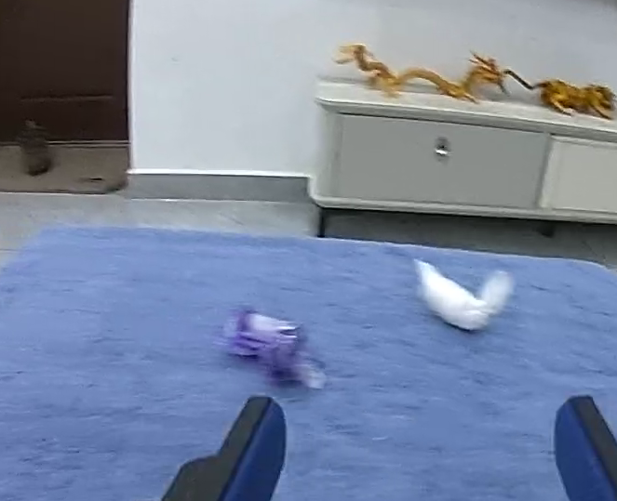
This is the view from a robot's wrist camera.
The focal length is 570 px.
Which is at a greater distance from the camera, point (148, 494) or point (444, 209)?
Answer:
Point (444, 209)
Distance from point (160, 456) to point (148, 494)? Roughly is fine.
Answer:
3cm
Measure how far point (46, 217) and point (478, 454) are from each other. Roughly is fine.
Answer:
174cm
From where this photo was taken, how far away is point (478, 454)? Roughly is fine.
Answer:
31cm
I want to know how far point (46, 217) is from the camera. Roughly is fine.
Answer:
173cm
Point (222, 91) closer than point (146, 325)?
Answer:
No
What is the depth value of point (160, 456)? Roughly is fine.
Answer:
30cm
